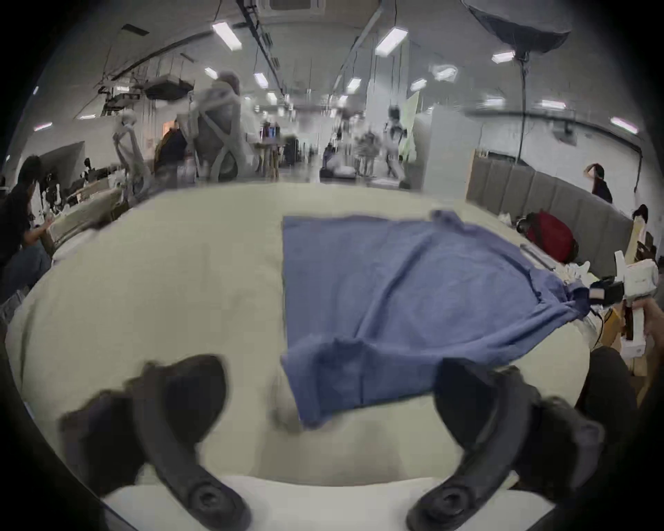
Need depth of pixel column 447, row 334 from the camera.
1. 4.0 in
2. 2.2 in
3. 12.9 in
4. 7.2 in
4
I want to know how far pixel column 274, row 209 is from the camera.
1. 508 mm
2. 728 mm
1
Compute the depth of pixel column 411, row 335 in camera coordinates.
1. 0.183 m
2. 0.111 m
1
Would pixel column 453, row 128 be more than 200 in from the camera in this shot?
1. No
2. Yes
1
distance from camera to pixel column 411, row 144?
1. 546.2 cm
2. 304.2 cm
2
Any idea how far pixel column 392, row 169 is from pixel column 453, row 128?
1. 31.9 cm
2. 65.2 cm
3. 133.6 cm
3
